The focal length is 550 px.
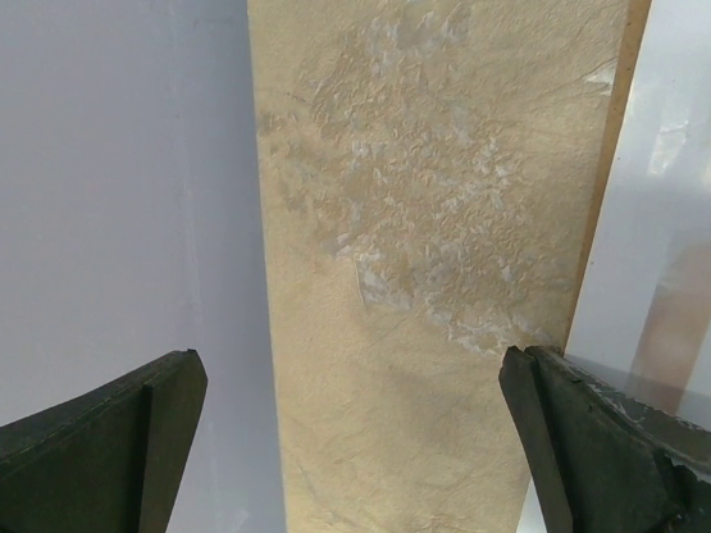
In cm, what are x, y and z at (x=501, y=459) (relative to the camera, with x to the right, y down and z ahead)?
(4.4, 5.8, 16.1)

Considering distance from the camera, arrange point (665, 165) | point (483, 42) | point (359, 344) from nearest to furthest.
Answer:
point (665, 165) < point (483, 42) < point (359, 344)

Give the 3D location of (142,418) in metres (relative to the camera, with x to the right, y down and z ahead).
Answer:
(-0.043, 0.031, 0.113)

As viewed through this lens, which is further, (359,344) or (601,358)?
(359,344)

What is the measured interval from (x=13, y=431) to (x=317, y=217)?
4.75 inches

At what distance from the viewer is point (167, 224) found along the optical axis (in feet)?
0.796

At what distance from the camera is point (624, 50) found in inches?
4.68

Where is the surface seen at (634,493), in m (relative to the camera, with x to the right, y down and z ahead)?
(0.043, 0.035, 0.082)

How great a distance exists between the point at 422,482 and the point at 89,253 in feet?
0.504

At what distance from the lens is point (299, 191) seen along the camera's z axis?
20.0 cm

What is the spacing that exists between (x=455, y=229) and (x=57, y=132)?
150 mm

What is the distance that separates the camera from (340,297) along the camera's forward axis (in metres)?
0.196

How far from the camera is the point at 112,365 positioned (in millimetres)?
236

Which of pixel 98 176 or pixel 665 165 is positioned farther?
pixel 98 176

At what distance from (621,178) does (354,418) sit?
0.126m

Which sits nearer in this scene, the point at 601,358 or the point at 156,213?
the point at 601,358

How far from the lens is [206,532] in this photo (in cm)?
28.5

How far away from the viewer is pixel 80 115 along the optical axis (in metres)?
0.210

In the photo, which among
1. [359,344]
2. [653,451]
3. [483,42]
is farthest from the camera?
[359,344]

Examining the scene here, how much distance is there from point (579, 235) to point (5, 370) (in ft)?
0.664

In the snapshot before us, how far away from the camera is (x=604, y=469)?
0.093m

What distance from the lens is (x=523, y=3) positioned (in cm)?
13.2

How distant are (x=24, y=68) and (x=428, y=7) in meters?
0.140
